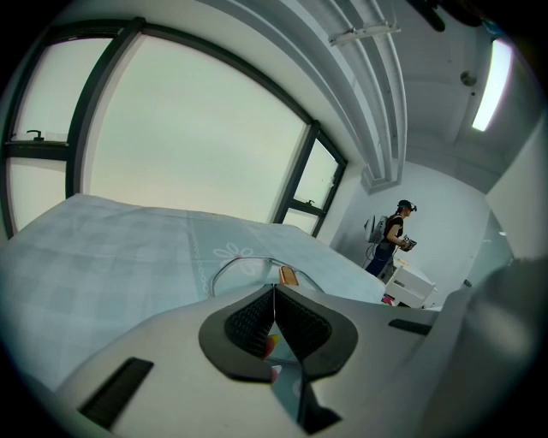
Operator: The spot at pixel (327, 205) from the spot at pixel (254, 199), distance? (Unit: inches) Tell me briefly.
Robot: Straight line: 47.1 in.
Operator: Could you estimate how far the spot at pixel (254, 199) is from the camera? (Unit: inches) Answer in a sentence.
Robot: Its depth is about 46.0 in.
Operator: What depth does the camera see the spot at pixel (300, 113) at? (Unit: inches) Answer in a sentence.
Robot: The camera is 39.2 in from the spot at pixel (300, 113).
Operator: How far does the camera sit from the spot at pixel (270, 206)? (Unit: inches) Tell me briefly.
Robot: About 51.5 in from the camera.
